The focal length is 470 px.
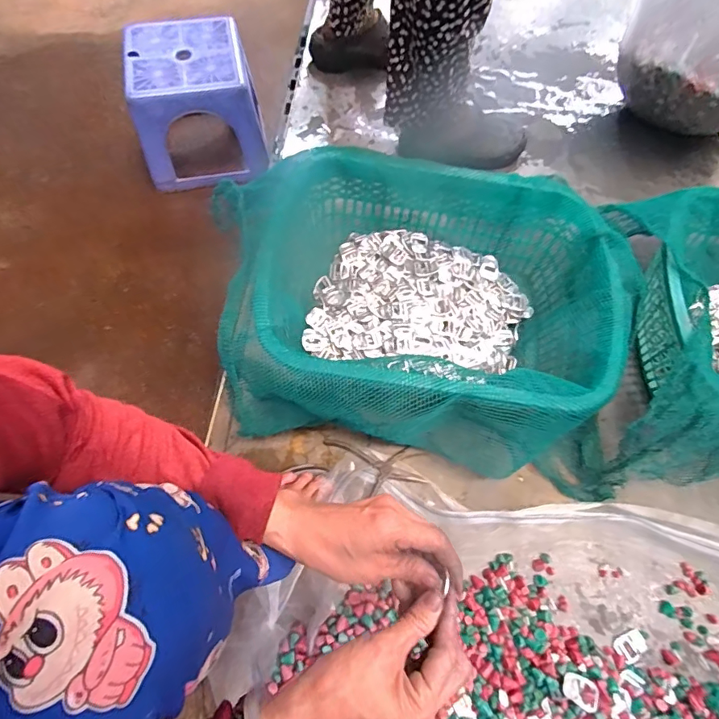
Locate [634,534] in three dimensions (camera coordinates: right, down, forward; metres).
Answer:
(0.365, 0.231, 0.609)

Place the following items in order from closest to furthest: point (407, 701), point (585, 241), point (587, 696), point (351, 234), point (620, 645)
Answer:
point (407, 701), point (587, 696), point (620, 645), point (585, 241), point (351, 234)

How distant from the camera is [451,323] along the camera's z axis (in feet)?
2.26

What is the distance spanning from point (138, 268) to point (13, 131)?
48.1cm

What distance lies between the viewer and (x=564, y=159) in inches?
36.64

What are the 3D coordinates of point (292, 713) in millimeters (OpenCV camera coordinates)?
(-42, 221, 290)

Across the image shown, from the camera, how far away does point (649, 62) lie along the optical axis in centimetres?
82.3

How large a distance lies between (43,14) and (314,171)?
3.589 feet

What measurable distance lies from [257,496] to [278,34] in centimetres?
135.5

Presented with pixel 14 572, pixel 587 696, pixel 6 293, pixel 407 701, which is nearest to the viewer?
pixel 14 572

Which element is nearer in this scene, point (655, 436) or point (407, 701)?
point (407, 701)

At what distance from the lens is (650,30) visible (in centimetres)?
79.2

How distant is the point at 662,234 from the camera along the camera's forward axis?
0.64 metres

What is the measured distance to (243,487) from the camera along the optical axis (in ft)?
1.13

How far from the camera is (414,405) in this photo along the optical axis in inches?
21.18

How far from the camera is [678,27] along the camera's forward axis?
76.2cm

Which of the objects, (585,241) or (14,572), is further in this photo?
(585,241)

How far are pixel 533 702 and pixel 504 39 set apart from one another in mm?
1233

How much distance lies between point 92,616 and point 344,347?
1.640ft

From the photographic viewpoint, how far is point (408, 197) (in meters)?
0.70

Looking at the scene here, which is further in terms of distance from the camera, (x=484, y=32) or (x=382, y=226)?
(x=484, y=32)

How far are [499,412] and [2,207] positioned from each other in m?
1.05

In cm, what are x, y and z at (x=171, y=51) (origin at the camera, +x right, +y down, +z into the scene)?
(-34.9, -57.2, 87.7)
